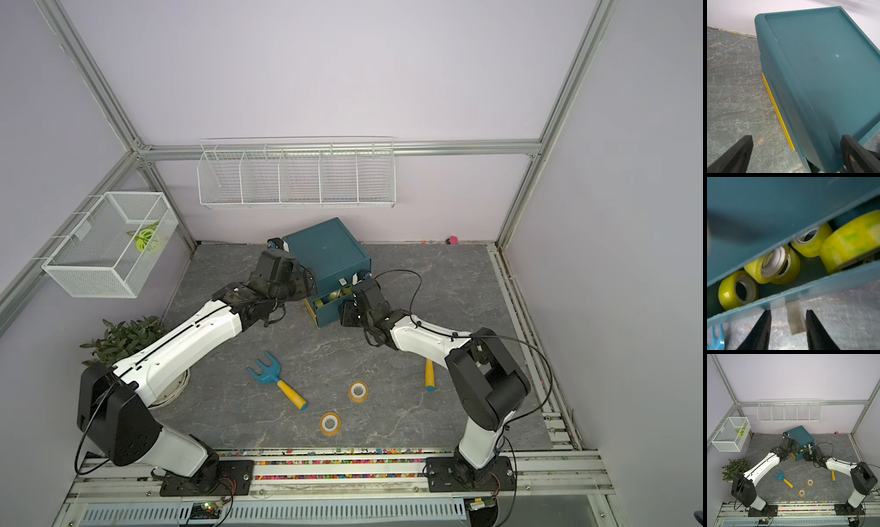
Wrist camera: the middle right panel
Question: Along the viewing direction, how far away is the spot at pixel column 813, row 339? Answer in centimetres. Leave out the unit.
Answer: 7.3

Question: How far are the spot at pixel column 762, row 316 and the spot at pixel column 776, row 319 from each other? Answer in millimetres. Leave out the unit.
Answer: 139

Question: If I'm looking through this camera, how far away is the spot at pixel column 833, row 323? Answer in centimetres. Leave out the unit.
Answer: 16.4

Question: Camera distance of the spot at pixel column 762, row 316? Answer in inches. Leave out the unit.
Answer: 3.2

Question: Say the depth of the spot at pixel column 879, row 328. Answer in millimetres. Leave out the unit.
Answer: 144

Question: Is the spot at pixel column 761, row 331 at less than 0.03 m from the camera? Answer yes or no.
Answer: No.

